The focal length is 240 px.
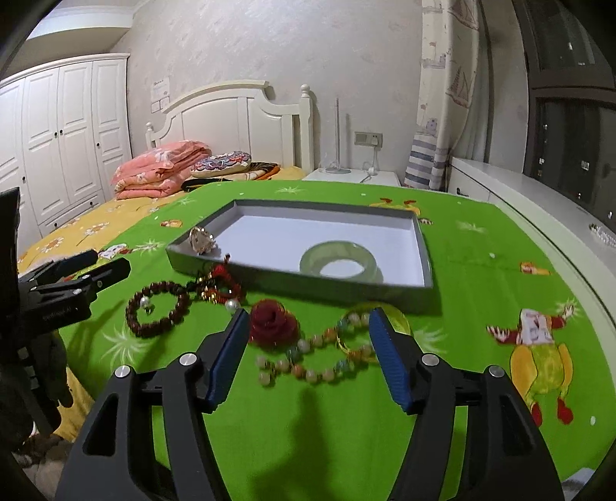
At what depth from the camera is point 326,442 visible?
0.360 feet

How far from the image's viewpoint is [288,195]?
0.497 metres

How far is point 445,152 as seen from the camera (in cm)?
79.2

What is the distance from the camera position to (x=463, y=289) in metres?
0.216

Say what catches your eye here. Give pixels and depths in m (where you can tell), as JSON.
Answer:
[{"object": "dark red bead bracelet", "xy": [158, 311]}, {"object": "red cord bracelet", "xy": [222, 285]}, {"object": "pale green jade bangle", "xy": [340, 264]}, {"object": "red rose ornament", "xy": [273, 326], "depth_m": 0.173}, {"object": "green cloth", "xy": [462, 278], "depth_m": 0.231}, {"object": "shallow grey box", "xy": [421, 247], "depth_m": 0.244}]

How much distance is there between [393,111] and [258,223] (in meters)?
1.302

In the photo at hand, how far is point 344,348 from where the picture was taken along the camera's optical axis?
0.548 feet

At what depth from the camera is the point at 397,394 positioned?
6.8 centimetres

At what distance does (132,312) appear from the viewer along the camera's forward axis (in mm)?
195

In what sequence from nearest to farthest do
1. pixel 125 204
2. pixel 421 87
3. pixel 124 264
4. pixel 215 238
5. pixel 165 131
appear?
pixel 124 264, pixel 215 238, pixel 421 87, pixel 125 204, pixel 165 131

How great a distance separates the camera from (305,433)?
11.6 centimetres

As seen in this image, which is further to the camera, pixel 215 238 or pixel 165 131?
pixel 165 131

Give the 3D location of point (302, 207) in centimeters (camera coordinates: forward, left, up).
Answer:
(36.1, 1.2, 7.3)

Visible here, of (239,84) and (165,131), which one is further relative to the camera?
(165,131)

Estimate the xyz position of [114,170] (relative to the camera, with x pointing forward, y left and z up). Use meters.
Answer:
(1.683, 1.968, 0.853)

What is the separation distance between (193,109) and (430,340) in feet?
6.548

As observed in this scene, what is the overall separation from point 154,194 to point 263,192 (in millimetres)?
1181

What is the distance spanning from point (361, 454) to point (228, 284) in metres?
0.195
